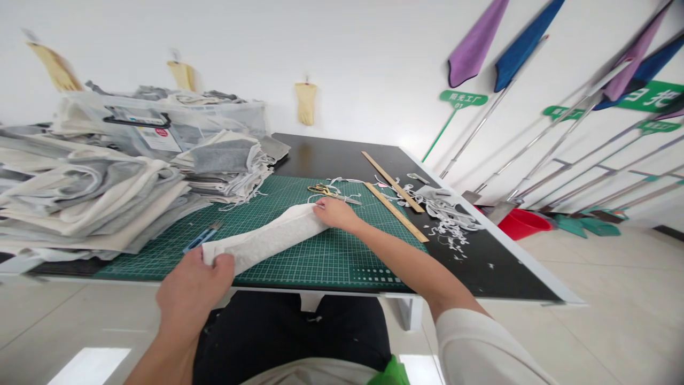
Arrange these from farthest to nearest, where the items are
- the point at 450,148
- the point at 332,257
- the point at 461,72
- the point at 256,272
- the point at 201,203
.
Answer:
1. the point at 450,148
2. the point at 461,72
3. the point at 201,203
4. the point at 332,257
5. the point at 256,272

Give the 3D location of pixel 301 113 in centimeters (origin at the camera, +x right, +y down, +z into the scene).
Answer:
(-25.3, -69.7, 111.6)

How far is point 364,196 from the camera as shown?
575 mm

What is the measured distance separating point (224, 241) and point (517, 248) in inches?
28.92

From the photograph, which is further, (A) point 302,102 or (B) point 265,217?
(A) point 302,102

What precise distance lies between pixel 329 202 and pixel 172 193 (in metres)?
0.368

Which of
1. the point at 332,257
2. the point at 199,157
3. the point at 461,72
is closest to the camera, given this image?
the point at 332,257

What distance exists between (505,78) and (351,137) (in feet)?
3.246

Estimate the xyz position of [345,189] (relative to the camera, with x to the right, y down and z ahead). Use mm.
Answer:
(26, -9, 603)

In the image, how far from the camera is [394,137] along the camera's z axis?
4.316 feet

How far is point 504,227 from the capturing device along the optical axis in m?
1.559

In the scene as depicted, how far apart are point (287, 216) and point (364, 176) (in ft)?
2.502

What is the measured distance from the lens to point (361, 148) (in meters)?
1.208

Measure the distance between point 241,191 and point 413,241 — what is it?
1.691 feet

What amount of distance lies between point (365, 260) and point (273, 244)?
0.637 feet

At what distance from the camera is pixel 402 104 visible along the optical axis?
1.138 metres

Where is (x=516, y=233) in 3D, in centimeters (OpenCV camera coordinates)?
(171.9, 53.9, 158.4)

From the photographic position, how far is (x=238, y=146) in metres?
0.458

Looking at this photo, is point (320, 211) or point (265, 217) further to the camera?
point (265, 217)

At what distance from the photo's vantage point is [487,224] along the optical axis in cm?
53.7

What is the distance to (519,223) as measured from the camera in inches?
61.08

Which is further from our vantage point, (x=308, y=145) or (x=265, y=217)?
(x=308, y=145)

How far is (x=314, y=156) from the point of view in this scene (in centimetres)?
123.6
